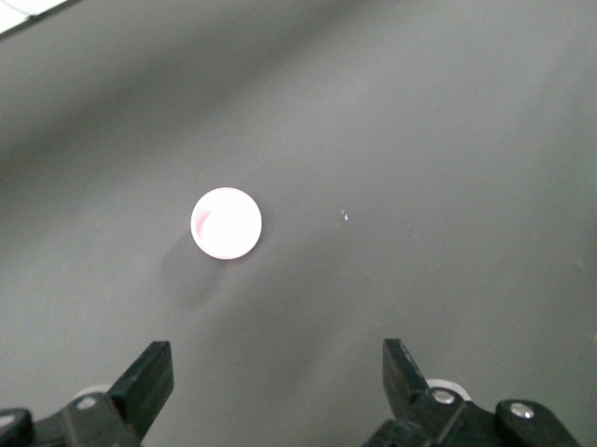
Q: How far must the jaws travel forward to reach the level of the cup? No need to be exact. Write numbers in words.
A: Twenty-seven centimetres
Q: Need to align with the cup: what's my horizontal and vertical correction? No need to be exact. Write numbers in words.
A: Eight centimetres to the left / four centimetres up
